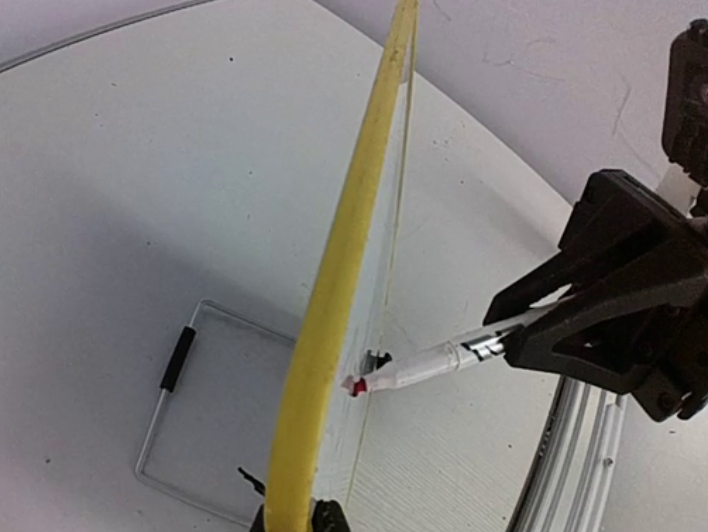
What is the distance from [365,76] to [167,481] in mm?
624

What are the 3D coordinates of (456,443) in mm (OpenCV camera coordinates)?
(96, 161, 414)

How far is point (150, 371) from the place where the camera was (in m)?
0.329

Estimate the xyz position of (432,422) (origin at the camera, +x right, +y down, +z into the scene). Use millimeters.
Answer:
(72, 140, 415)

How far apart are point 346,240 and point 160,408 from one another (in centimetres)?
30.1

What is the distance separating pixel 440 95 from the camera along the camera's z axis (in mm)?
776

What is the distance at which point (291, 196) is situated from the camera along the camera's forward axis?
0.490 meters

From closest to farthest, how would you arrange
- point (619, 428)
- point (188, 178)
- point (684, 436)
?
point (188, 178), point (619, 428), point (684, 436)

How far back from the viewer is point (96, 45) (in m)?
0.497

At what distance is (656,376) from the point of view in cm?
16.6

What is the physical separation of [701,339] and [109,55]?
24.43 inches

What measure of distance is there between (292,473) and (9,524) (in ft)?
1.009

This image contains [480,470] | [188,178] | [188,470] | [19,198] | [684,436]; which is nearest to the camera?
[188,470]

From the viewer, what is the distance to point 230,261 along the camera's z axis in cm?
41.4

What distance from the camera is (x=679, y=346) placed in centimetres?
16.2

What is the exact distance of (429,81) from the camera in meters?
0.831

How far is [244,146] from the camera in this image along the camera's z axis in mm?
504

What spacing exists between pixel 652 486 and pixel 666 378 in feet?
1.603

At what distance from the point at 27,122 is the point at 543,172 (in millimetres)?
781

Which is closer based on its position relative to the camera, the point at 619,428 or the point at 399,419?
the point at 399,419

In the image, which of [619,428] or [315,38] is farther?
[315,38]

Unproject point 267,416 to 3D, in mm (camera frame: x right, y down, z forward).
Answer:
(-65, 116, 352)

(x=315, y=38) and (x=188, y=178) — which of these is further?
(x=315, y=38)
